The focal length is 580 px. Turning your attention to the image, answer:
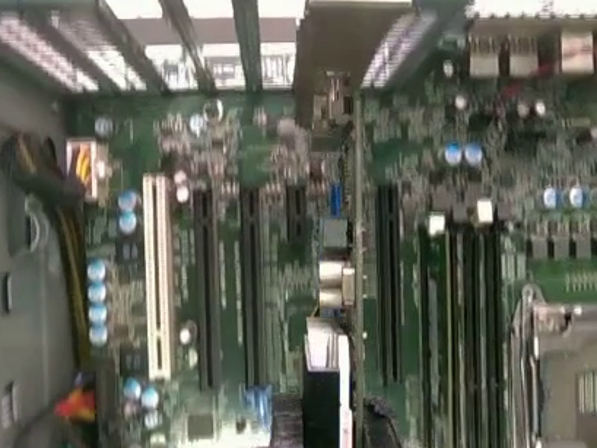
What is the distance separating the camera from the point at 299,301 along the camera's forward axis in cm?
26.4

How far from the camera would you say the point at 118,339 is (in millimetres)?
258

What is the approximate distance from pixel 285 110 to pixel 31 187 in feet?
0.381

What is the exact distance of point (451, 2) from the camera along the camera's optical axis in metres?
0.161

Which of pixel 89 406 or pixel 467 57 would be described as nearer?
pixel 89 406

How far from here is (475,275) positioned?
26.4cm

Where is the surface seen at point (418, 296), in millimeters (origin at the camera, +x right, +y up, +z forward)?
(55, -34, 265)

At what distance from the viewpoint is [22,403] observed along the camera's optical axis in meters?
0.209

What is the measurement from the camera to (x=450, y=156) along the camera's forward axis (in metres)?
0.260

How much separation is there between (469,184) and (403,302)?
6.3 centimetres

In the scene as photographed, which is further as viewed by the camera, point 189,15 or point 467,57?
point 467,57

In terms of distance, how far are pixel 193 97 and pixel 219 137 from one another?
2.2 cm

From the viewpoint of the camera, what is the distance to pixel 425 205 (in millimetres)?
267

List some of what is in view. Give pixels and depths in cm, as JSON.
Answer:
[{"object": "motherboard", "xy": [568, 242], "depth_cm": 26.7}, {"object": "gpu", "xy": [327, 434], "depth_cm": 13.0}]

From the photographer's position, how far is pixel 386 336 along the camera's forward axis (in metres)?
0.263

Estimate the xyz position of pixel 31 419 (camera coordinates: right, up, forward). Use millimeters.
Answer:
(-100, -73, 213)

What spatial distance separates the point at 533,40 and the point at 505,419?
0.569 ft
